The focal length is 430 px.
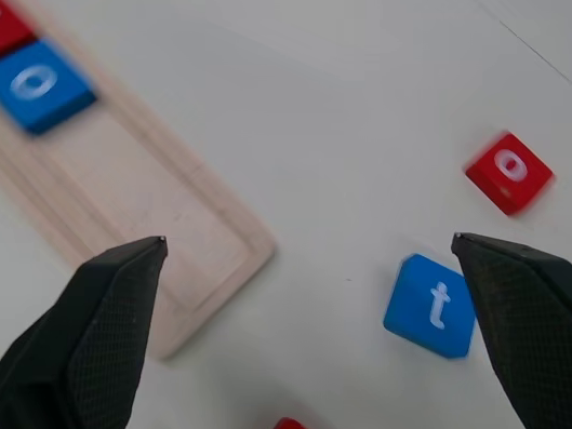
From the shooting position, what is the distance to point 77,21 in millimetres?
180

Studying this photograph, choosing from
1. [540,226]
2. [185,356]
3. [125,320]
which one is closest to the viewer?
[125,320]

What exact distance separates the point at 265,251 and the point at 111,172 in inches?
2.57

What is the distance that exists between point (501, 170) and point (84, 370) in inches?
7.37

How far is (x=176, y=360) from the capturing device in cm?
13.8

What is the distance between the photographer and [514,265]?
0.268ft

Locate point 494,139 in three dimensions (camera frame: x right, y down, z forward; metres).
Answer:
(0.102, -0.036, 0.211)

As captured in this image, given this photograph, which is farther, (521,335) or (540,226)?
(540,226)

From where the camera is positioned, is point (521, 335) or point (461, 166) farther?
point (461, 166)

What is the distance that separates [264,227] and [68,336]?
107 mm

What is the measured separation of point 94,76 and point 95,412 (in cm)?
14.8

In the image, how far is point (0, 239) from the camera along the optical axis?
0.144m

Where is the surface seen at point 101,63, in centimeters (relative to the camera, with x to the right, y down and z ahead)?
(-7.8, -6.4, 17.5)

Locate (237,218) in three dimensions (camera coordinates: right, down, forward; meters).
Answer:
(-0.019, 0.002, 0.164)

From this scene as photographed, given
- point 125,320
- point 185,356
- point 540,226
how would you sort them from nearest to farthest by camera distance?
1. point 125,320
2. point 185,356
3. point 540,226

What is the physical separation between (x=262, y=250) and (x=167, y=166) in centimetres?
5.0

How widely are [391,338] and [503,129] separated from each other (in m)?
0.127

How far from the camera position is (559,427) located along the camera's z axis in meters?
0.069

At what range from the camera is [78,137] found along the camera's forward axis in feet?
0.526

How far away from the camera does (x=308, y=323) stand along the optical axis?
153 mm

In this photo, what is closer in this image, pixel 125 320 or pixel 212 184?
pixel 125 320

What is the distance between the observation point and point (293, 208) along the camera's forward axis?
16.9 cm

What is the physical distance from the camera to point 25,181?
0.151 metres
